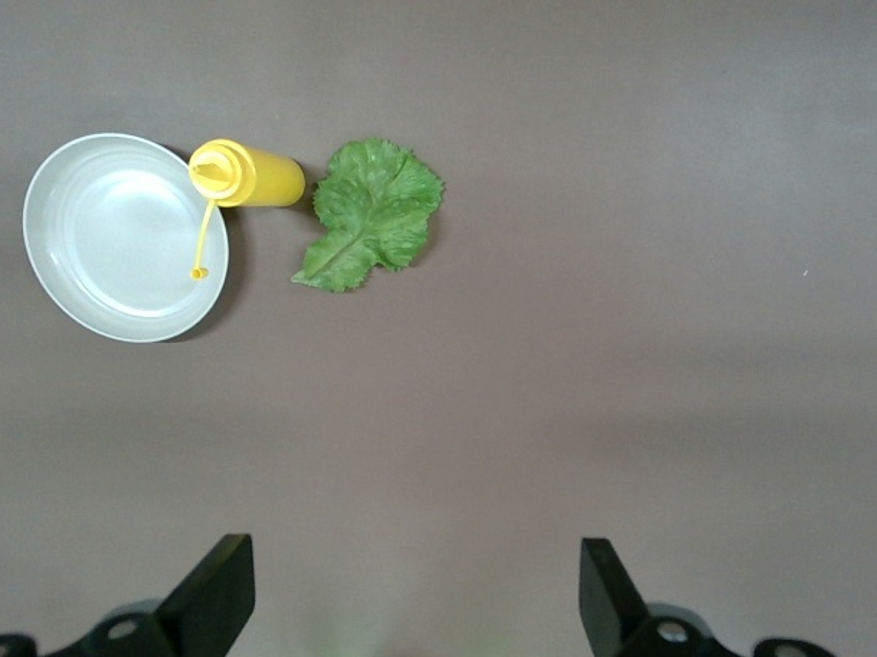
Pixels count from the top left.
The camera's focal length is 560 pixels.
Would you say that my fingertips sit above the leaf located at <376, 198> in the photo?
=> No
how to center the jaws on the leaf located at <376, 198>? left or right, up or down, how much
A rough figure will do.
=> Left 63 mm, then up 158 mm
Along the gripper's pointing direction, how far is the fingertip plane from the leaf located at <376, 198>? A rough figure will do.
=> ~383 mm
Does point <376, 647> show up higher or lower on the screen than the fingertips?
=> Lower
